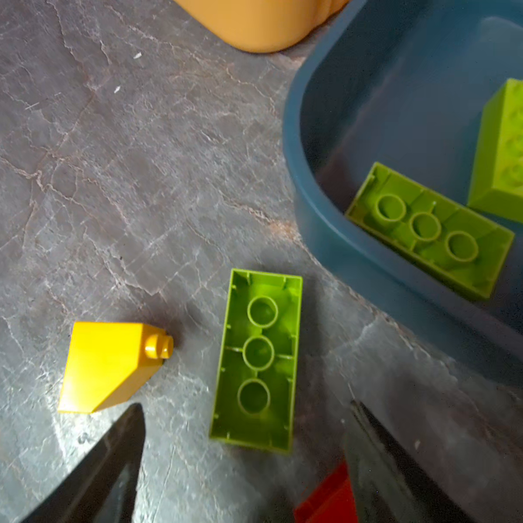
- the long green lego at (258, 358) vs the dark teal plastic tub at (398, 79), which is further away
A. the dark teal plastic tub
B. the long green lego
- A
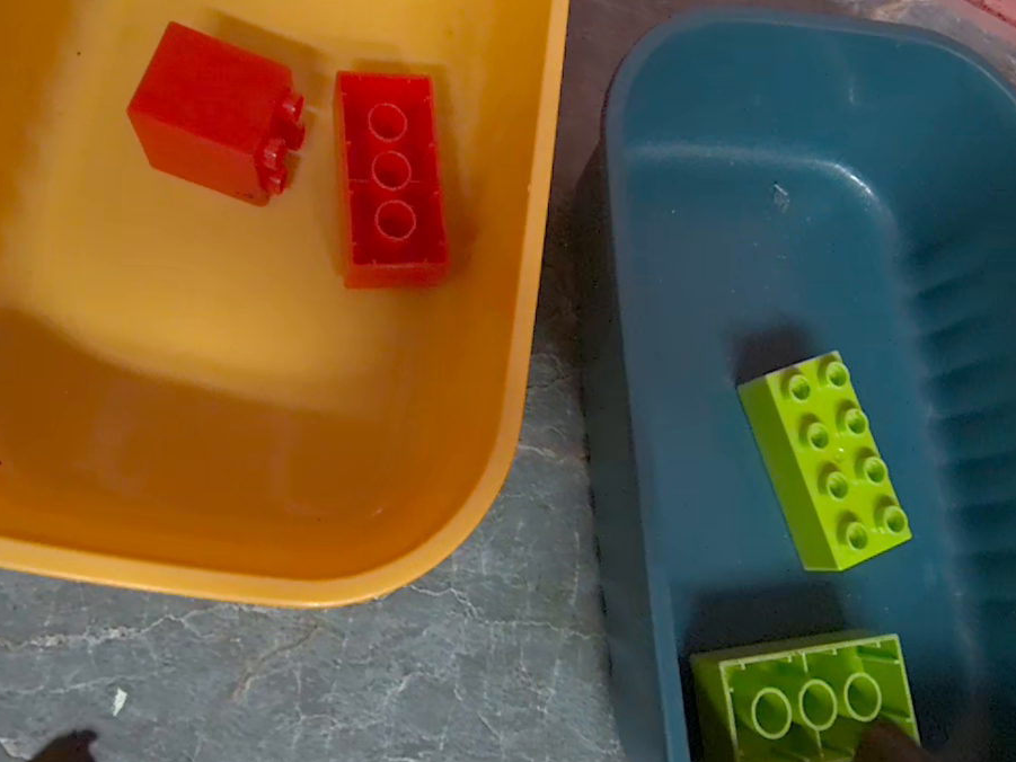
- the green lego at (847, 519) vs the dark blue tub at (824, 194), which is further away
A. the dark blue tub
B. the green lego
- A
